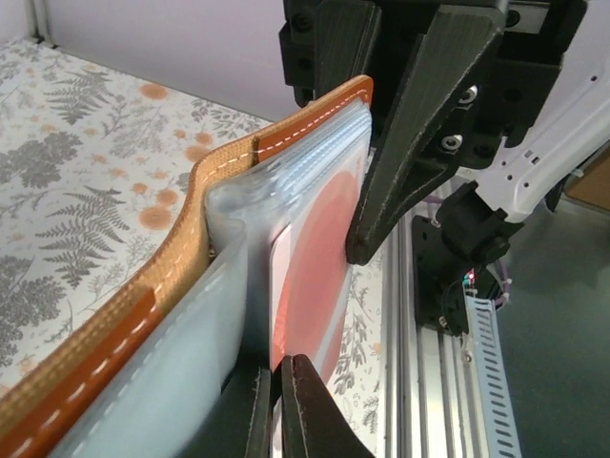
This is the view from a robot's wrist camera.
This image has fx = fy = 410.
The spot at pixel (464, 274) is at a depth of 57 centimeters.
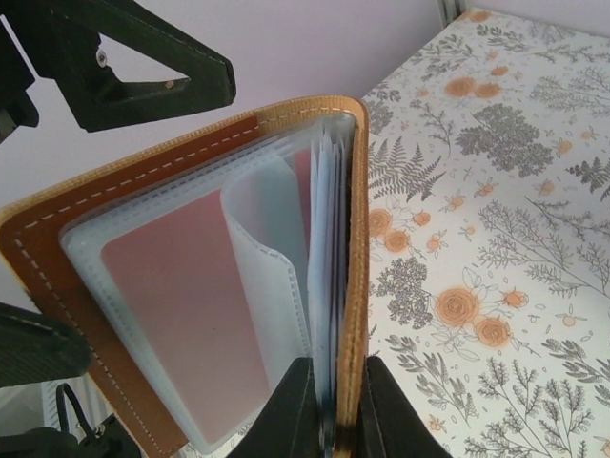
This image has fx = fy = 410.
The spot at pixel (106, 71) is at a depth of 17 centimeters.
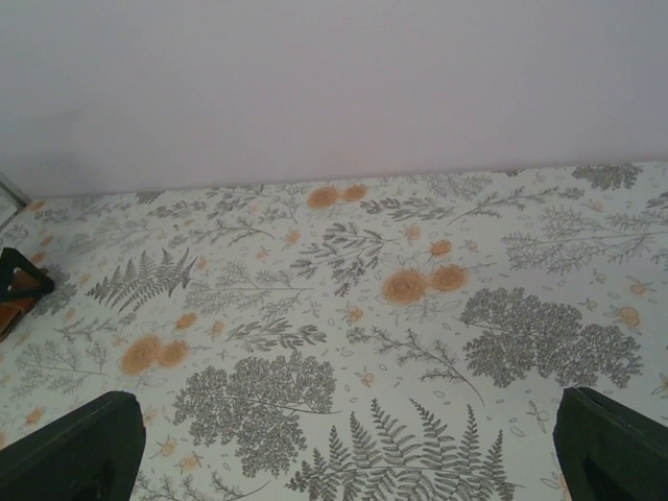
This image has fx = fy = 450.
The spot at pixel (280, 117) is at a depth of 52 centimeters.
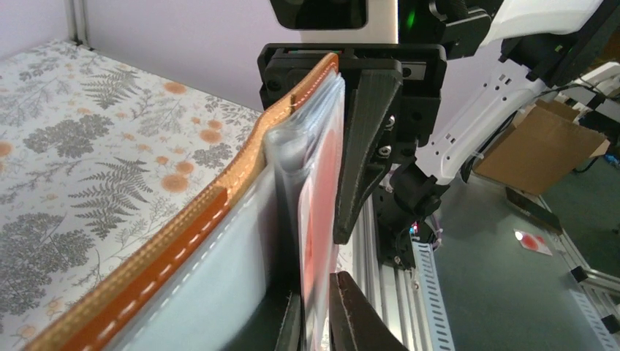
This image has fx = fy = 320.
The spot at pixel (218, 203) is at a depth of 6 centimeters.
